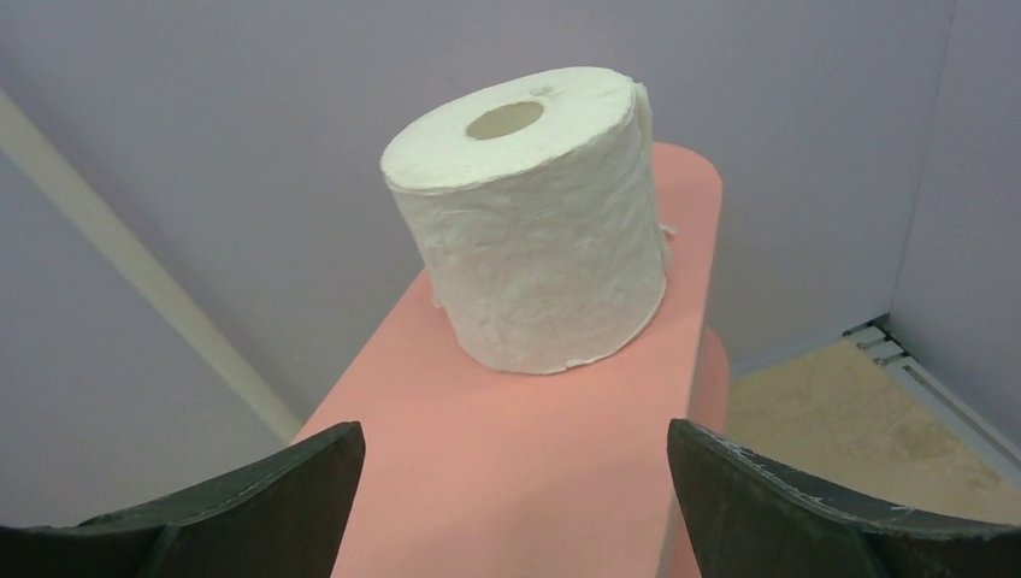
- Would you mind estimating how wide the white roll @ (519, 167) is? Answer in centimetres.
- 10.0 cm.
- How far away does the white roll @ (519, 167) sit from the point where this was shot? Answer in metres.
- 0.180 m.
